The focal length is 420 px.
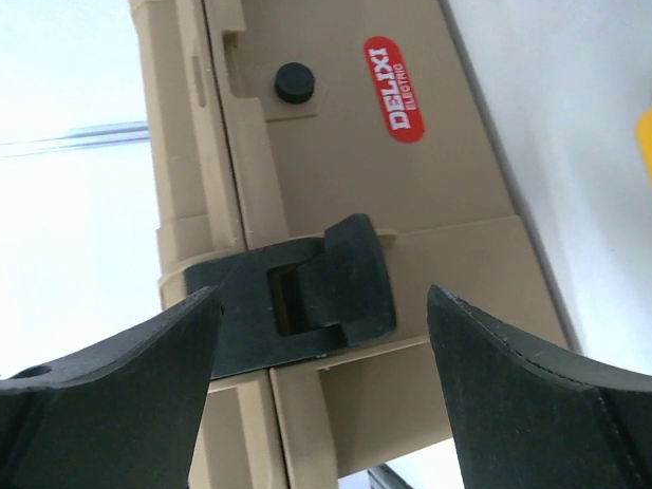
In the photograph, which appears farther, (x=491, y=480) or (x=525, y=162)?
(x=525, y=162)

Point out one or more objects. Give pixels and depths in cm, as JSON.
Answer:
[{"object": "red label", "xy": [394, 89], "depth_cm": 26.5}]

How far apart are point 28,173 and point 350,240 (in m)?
0.852

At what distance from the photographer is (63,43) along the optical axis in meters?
0.581

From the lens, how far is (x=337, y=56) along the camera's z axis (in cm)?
26.3

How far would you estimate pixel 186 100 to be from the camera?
23.6cm

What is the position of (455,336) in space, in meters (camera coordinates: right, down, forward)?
(0.037, 0.026, 0.118)

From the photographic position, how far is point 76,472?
6.7cm

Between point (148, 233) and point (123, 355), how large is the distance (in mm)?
785

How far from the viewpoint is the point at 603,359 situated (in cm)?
22.0

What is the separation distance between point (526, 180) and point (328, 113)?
0.128m

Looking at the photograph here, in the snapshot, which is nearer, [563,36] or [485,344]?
[485,344]

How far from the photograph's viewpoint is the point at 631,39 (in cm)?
18.0

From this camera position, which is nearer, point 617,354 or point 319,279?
point 319,279

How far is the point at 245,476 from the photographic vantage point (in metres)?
0.184

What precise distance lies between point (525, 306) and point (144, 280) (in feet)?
2.369

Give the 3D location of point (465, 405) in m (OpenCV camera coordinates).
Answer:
(0.037, 0.043, 0.111)

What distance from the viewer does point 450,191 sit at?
25.2 cm
